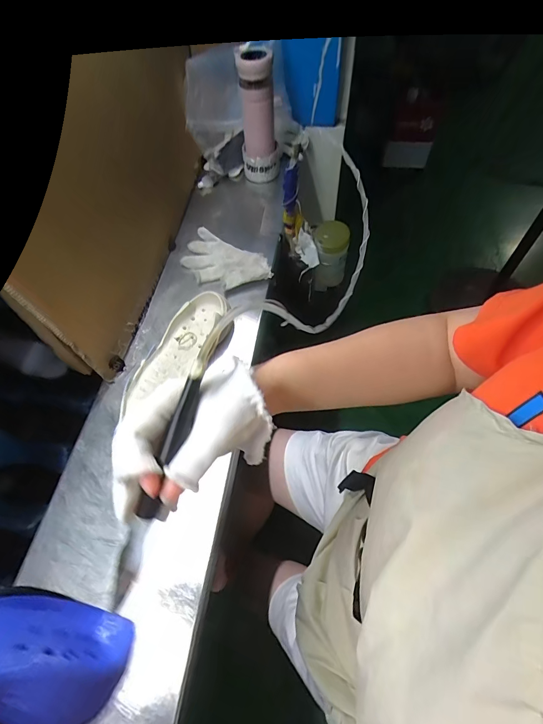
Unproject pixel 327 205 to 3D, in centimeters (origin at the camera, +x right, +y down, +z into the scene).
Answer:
(18.1, -50.3, 115.8)

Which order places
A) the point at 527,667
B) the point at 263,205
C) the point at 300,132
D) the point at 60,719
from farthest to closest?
1. the point at 300,132
2. the point at 263,205
3. the point at 60,719
4. the point at 527,667

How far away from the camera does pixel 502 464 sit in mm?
194

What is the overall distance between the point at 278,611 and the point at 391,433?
1.138 ft

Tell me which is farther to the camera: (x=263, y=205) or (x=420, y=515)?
(x=263, y=205)

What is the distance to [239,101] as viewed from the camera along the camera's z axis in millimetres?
774

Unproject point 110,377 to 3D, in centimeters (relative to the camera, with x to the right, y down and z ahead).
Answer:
(-25.7, 2.4, 57.8)

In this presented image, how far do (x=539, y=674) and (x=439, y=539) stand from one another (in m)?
0.071

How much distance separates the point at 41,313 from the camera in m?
0.433

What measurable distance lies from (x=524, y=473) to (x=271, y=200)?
787mm

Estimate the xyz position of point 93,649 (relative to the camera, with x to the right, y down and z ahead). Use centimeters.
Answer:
(-12.2, 19.8, 24.8)

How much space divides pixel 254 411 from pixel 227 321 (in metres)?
0.070

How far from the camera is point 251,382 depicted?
260 millimetres

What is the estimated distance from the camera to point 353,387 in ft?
1.046

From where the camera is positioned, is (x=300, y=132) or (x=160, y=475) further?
(x=300, y=132)

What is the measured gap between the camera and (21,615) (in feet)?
0.775

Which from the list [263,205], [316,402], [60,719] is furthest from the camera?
[263,205]

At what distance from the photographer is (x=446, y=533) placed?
20.5cm

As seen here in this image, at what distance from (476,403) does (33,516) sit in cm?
60.8

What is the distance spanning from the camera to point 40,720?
0.640 feet

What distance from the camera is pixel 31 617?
0.239 m

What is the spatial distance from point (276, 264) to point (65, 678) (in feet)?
2.453

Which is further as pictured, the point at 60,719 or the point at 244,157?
the point at 244,157
